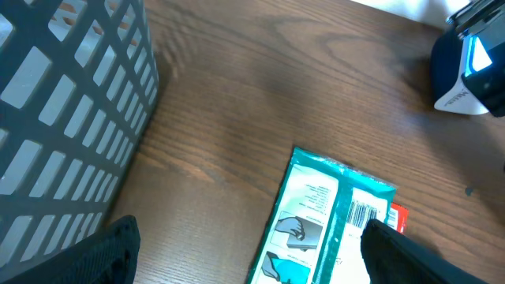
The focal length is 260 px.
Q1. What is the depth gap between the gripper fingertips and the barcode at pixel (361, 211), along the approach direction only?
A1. 16.8 centimetres

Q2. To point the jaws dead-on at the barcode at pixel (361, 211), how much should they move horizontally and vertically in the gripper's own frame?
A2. 12.9 centimetres to the right, 13.7 centimetres down

